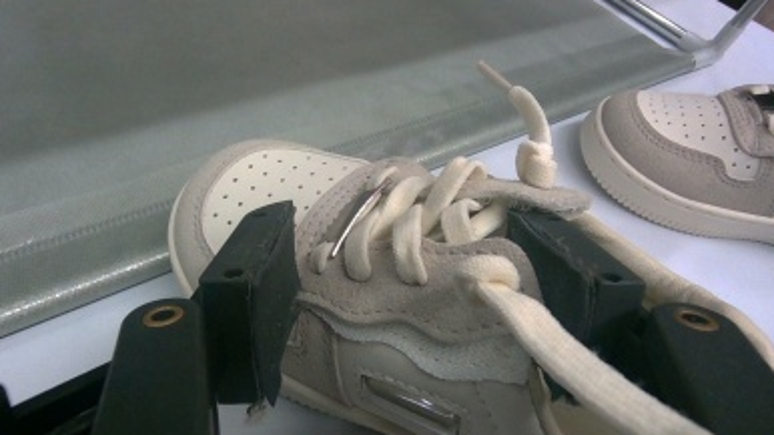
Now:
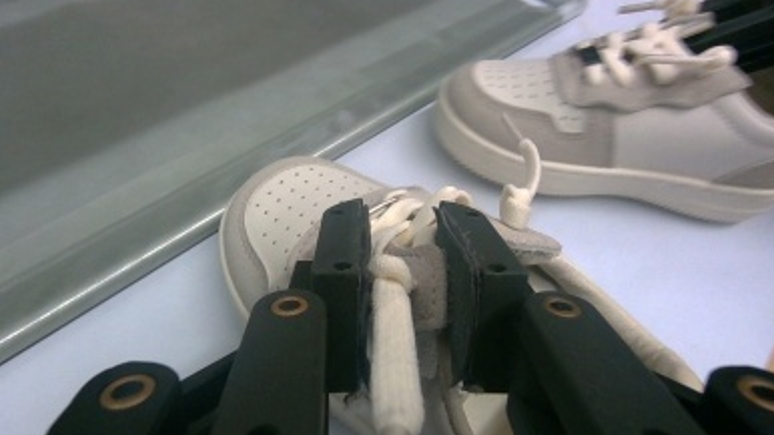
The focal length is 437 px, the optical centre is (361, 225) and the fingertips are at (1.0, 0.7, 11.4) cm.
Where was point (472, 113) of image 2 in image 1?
[633, 145]
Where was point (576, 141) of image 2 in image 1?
[743, 188]
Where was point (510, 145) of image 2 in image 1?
[669, 183]
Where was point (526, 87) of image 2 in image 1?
[697, 127]
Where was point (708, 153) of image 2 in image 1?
out of view
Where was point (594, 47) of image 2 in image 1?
out of view
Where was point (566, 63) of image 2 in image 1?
[744, 107]
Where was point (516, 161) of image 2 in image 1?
[671, 199]
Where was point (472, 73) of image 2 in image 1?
[635, 103]
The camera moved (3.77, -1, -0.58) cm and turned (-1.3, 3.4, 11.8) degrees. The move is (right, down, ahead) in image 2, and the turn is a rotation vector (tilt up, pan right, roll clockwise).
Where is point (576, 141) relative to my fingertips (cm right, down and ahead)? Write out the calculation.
Match in image 1: (743, 188)
Lens distortion: small
Without the rotation = (743, 188) rotated by (1.3, -3.4, -11.8) degrees = (685, 109)
Shift in x = 685 - 576 = 109 px
Pixels from centre = 685 - 361 = 324 px
Depth = (focal length · move right - pixels from centre · move ahead) / shift = (437 · 3.77 - 324 · (-0.58)) / 109 = (1647.49 - (-187.92)) / 109 = 1835.41 / 109 = 16.8 cm
Right of the camera = (x - centre x) · depth / focal length = (576 - 361) · 16.8 / 437 = 8.3 cm
Down from the camera = (y - centre y) · depth / focal length = (141 - 225) · 16.8 / 437 = -3.2 cm
From the fingertips = (right, down, depth) - fingertips = (8.3, -3.2, 16.8) - (1.0, 0.7, 11.4) = (7.3, -3.9, 5.4) cm
Would closing now pinch that exact spot? no
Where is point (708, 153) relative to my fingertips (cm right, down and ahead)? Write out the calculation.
Match in image 1: out of view, so can't triangulate
Depth by eye ≈ 16.9 cm
Right of the camera ≈ 13.6 cm
Down from the camera ≈ -2.8 cm
From the fingertips = (right, down, depth) - fingertips = (13.6, -2.8, 16.9) - (1.0, 0.7, 11.4) = (12.6, -3.5, 5.5) cm
Would closing now pinch that exact spot? no
